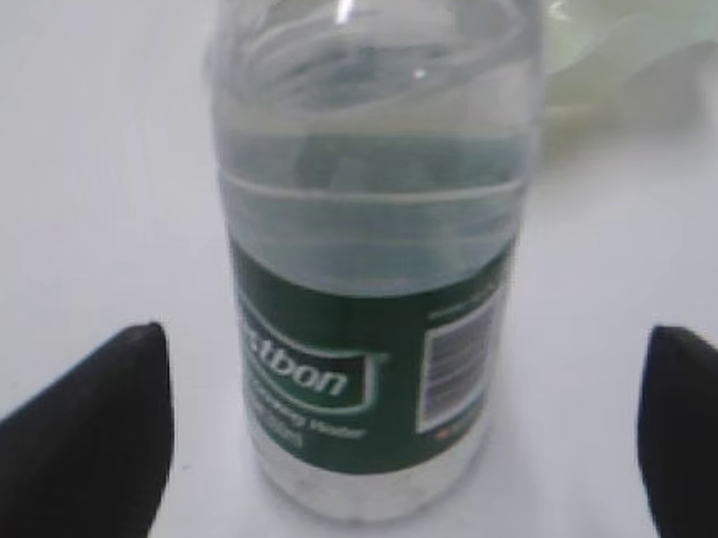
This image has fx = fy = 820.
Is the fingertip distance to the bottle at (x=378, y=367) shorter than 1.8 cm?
No
